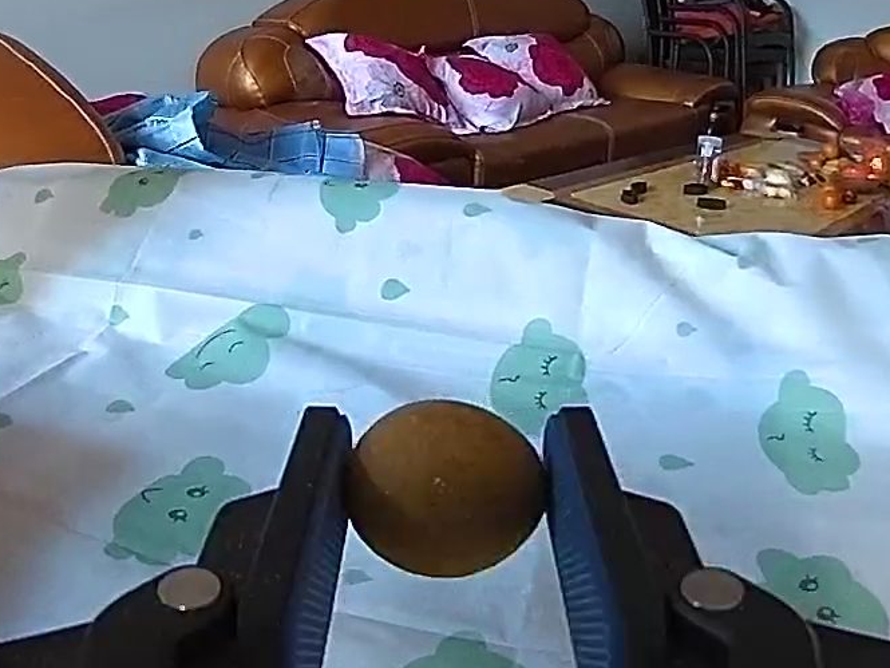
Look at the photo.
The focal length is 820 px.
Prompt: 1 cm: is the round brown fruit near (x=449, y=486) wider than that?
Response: Yes.

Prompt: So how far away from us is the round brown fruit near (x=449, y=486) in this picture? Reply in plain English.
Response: From the viewpoint of this photo, the round brown fruit near (x=449, y=486) is 11 cm away.

